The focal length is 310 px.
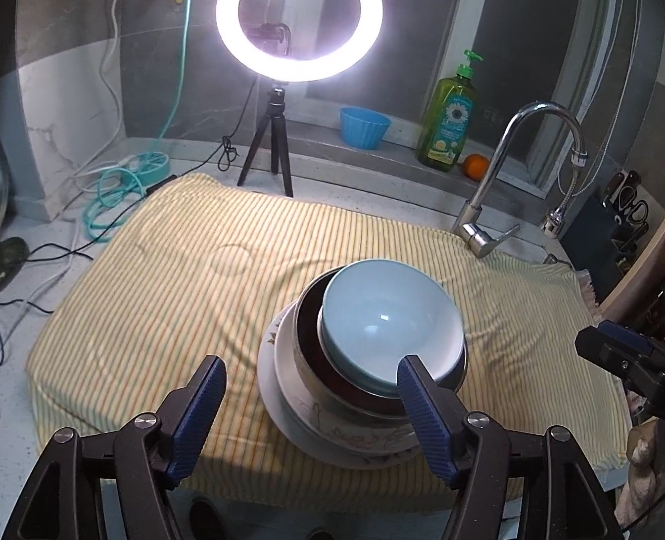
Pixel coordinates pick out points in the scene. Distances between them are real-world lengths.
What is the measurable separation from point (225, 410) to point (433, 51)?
78.5cm

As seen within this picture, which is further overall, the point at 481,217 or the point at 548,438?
the point at 481,217

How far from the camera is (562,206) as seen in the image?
0.464 meters

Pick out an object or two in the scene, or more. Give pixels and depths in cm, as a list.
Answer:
- striped cloth (160,307): 31.2 cm

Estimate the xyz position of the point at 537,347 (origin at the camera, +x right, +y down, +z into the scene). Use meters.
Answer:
(0.323, 0.117, 0.388)

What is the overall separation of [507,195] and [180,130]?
79.8 centimetres

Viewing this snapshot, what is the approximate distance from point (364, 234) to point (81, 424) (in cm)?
47.0

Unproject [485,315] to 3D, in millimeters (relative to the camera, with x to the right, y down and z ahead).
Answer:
(227, 66, 407)

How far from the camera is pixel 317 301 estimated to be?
22.9cm

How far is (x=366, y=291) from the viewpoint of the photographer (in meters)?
0.223

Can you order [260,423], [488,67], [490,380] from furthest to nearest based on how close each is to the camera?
[488,67] > [490,380] > [260,423]

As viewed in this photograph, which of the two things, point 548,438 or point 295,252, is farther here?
point 295,252

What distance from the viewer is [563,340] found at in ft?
1.325

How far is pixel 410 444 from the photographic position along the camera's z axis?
0.715ft

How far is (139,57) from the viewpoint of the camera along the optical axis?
454 millimetres

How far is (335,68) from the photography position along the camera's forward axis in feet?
1.386

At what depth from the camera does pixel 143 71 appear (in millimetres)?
481

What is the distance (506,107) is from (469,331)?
630 millimetres
